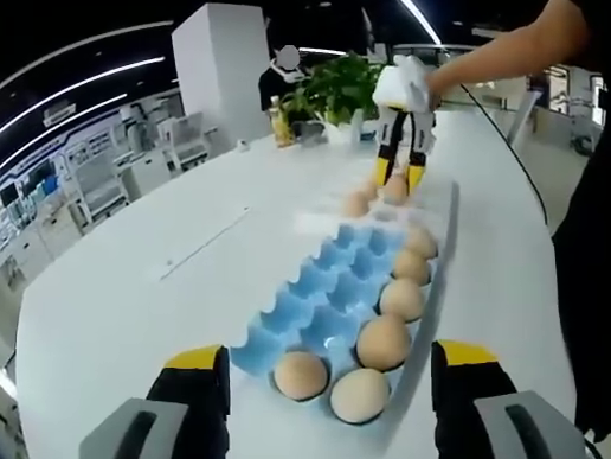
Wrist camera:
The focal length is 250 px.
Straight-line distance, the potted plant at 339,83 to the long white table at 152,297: 72.9 cm.
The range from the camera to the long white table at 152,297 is 32.8 cm.
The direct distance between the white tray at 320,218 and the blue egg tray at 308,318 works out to 18.6 cm.
